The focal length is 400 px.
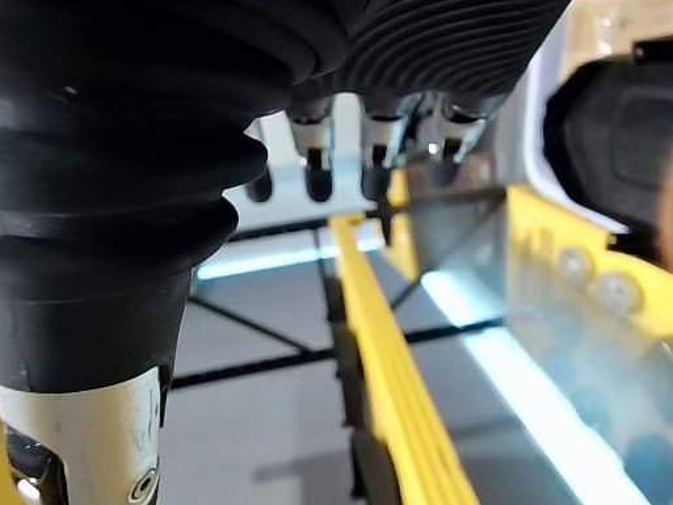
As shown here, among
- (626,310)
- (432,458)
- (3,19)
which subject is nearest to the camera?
(3,19)

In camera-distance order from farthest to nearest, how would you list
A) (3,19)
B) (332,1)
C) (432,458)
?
(432,458) → (332,1) → (3,19)

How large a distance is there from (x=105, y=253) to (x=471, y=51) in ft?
0.266

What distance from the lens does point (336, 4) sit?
0.061 m

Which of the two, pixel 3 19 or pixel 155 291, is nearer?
pixel 3 19

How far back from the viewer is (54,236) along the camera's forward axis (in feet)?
0.182

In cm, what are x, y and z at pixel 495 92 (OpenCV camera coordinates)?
(4.0, -4.1, 10.2)

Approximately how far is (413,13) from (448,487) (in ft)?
1.600

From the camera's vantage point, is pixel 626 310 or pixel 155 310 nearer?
pixel 155 310

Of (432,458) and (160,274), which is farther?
(432,458)

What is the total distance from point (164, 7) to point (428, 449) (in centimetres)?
52.7

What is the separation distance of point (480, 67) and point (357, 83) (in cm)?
2.8

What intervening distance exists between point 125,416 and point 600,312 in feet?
2.917

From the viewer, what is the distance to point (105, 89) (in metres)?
0.047

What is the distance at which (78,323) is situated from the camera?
63 mm

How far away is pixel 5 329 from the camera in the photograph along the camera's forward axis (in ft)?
0.201

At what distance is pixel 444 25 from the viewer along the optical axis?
0.078 meters

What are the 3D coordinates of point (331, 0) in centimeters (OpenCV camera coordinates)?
(-0.1, -3.8, 6.0)

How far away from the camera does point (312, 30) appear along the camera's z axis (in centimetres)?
6.2

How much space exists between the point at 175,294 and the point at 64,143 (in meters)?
0.034

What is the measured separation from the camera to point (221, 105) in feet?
0.195

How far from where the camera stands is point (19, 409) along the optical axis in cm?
7.0

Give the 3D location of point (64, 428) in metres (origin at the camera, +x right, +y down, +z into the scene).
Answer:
(-0.050, 0.032, 0.072)
